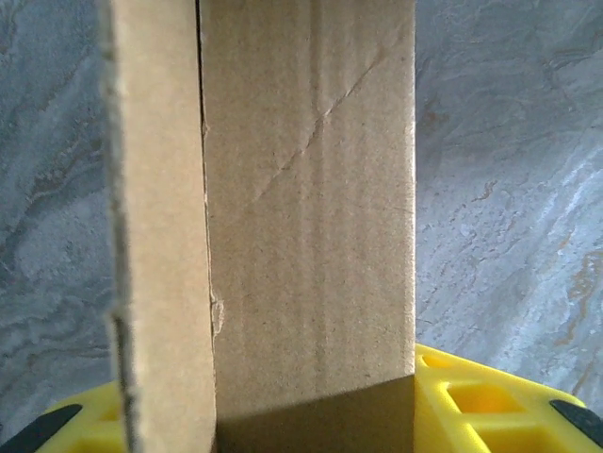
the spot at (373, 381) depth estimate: 71 millimetres
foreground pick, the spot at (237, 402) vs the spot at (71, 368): the spot at (237, 402)
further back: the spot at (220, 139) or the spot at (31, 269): the spot at (31, 269)
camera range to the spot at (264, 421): 72 millimetres
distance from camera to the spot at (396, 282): 70 millimetres
